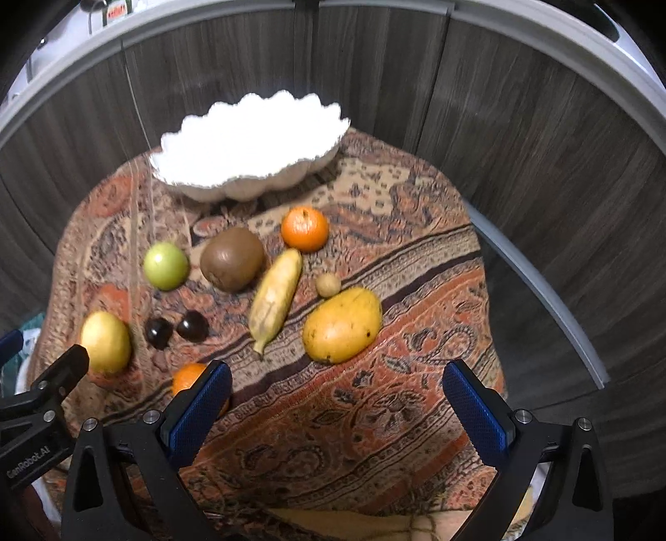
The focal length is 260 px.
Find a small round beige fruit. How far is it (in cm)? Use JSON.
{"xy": [328, 285], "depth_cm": 22.4}
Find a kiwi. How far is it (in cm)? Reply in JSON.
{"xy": [232, 258], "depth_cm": 20.3}
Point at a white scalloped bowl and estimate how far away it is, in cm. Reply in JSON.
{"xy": [250, 146], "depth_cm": 36.1}
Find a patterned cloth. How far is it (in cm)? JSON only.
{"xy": [416, 300], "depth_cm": 23.7}
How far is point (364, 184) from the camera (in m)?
0.313
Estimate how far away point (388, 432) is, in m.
0.166
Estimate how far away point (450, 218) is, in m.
0.301
